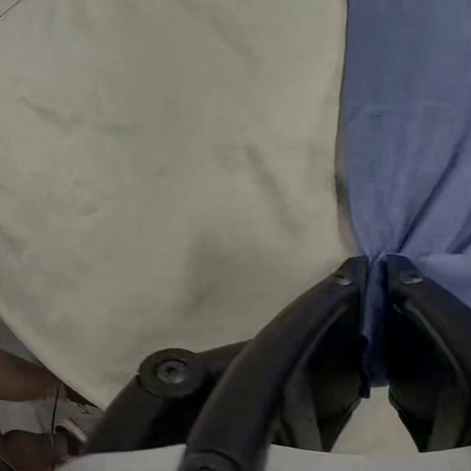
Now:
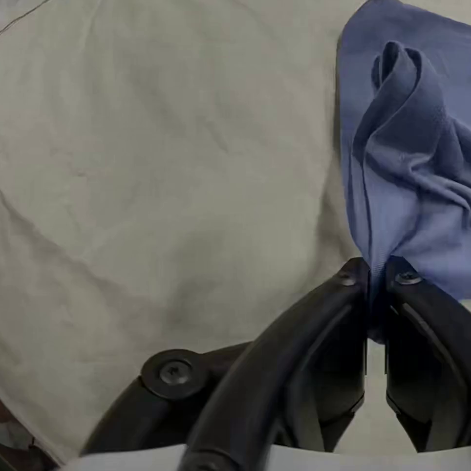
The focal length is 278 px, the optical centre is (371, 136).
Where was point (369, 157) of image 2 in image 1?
moved
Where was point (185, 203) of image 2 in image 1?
[206, 56]
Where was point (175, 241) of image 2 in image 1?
[194, 84]
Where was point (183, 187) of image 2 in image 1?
[205, 45]
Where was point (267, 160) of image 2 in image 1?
[279, 18]
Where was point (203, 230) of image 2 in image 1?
[220, 71]
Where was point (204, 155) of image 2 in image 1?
[224, 22]
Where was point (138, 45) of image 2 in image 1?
out of view
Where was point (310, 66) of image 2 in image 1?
out of view
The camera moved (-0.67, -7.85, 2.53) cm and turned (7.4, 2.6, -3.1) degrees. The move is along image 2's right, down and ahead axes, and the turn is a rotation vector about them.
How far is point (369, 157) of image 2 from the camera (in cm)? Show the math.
Match in image 1: it moved, so can't triangulate
Depth by eye ~ 17.2 cm
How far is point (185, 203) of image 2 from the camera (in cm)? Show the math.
Match in image 1: (206, 56)
Lens distortion: too large to triangulate
Depth by eye ~ 13.7 cm
